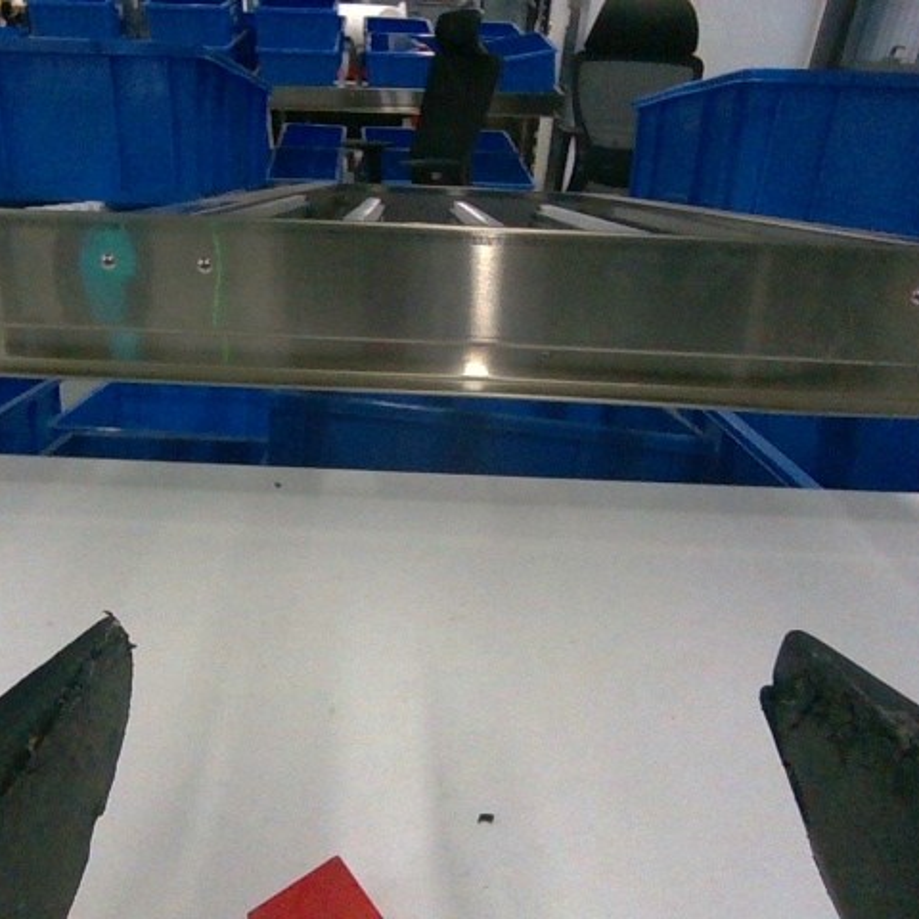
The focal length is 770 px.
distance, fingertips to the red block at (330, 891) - 0.171 metres
